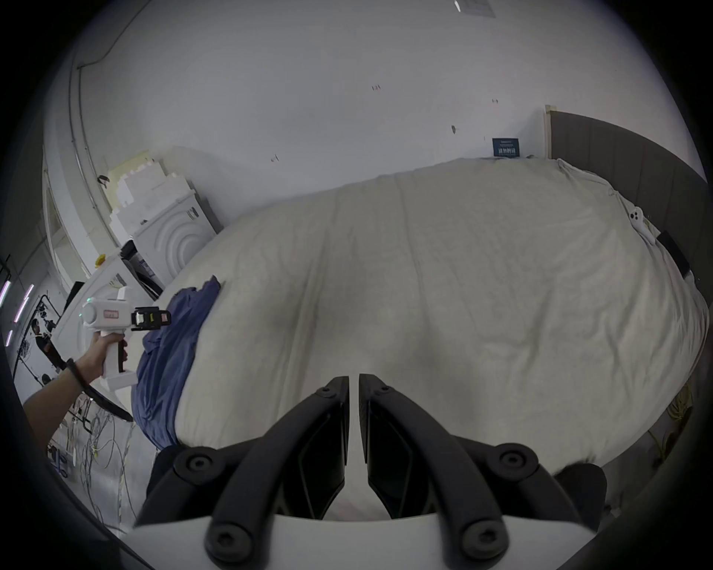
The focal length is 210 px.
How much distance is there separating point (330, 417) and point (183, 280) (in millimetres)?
985

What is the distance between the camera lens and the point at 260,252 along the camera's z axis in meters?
0.632

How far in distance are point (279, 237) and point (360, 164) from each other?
65.4 centimetres

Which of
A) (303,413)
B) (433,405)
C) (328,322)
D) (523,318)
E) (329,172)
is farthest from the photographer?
(329,172)

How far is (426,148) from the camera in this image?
2.992 feet

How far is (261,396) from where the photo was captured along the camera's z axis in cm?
27.1

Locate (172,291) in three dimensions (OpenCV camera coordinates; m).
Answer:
(-0.781, 0.027, 0.673)

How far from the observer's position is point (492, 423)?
6.69 inches

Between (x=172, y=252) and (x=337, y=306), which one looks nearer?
(x=337, y=306)

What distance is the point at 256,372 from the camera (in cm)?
30.6

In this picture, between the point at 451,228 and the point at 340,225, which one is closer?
the point at 451,228

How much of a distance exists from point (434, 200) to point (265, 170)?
1017mm

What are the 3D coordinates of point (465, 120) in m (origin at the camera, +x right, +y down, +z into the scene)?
(0.559, -0.848, 0.773)

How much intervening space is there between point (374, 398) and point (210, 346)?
45.5cm

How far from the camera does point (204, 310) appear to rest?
0.472m

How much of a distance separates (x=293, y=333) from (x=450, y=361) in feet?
0.829

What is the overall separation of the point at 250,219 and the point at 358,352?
1.042 metres

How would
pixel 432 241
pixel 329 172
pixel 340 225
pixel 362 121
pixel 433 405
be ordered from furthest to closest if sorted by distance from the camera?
pixel 329 172 > pixel 362 121 > pixel 340 225 > pixel 432 241 > pixel 433 405

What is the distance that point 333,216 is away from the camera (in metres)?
0.677

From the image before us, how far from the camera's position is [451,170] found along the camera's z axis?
2.516 ft

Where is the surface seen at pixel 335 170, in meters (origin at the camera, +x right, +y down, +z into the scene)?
(-0.117, -0.635, 1.048)

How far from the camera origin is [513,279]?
0.297 meters

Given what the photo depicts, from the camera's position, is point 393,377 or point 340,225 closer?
point 393,377
